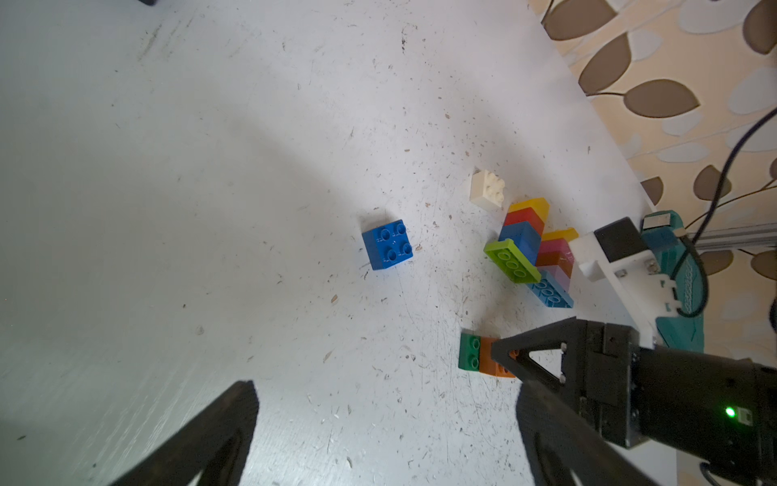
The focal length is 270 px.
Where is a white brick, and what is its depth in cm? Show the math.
Position in the image: (488, 188)
Opposite edges: (470, 188), (503, 192)
Size in pixels = √((503 − 470)² + (192 − 188)²) = 33 px
Real size ≈ 3.8 cm
Depth = focal length × real size / size in pixels = 270 × 3.8 / 33 = 31.1 cm
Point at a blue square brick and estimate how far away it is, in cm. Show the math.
Position in the image: (386, 244)
Opposite edges: (367, 253), (408, 239)
Size in pixels = √((408 − 367)² + (253 − 239)²) = 43 px
Real size ≈ 3.6 cm
Depth = focal length × real size / size in pixels = 270 × 3.6 / 43 = 22.6 cm
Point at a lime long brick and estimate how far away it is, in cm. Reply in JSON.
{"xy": [510, 261], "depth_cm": 29.9}
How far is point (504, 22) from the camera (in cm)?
40.0
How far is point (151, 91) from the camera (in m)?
0.165
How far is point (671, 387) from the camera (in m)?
0.166
